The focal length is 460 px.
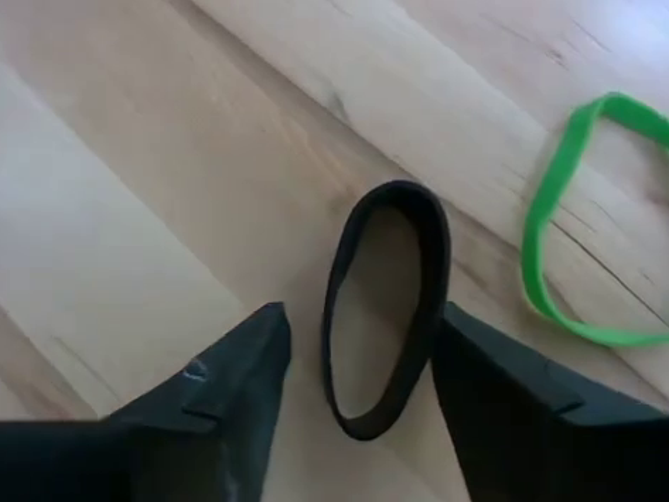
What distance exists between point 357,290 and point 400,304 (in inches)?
0.44

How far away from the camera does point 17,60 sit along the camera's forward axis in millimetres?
123

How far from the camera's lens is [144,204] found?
0.12 meters

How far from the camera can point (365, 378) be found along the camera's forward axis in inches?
4.32

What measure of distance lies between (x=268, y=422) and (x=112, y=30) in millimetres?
112

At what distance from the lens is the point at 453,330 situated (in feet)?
0.30

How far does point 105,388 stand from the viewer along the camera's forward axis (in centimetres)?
10.9

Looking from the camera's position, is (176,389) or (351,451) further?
(351,451)

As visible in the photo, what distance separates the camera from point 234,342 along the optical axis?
8.1cm

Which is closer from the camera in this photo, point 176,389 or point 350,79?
point 176,389

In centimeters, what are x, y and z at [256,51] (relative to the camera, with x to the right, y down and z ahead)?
(-2.1, -5.4, 12.3)

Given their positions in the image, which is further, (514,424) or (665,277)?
(665,277)

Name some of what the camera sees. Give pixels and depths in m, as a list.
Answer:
- wooden table (41,208): 0.116 m

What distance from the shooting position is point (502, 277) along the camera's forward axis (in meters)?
0.11

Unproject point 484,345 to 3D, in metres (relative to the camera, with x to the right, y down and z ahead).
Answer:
(0.027, 0.017, 0.083)

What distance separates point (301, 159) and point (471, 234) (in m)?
0.05

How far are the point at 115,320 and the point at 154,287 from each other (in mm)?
12

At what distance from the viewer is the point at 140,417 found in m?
0.06
